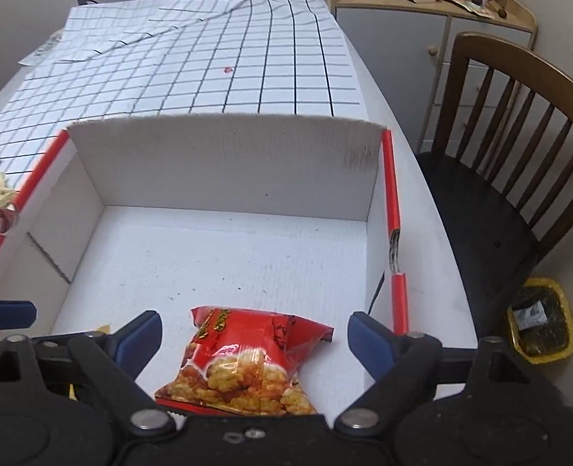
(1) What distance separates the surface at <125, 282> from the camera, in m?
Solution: Approximately 0.299 metres
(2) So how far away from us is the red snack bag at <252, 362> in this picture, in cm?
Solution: Approximately 19.0 centimetres
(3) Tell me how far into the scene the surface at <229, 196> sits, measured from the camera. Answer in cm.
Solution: Approximately 32.7 centimetres
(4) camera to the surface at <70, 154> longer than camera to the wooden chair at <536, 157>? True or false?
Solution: False
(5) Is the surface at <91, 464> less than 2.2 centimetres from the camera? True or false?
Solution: False
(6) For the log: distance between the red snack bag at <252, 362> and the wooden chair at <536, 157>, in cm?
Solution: Approximately 83.6 centimetres
